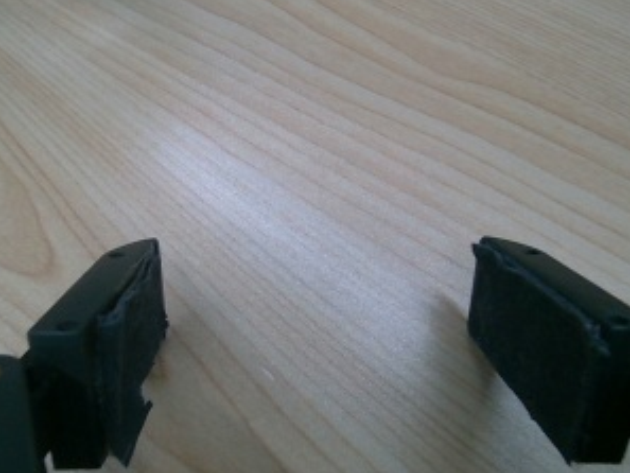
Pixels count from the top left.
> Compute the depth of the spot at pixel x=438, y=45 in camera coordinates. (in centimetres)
Its depth is about 16.0 centimetres.
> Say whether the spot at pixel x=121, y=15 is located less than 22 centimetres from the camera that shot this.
Yes
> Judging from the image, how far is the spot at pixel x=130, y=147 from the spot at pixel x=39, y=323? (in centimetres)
That's roughly 8.2 centimetres.
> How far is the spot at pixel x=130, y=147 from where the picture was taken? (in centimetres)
Looks like 13.1 centimetres.
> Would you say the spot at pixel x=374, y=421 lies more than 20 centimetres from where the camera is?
No
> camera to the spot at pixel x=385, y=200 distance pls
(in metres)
I'd say 0.128 metres.
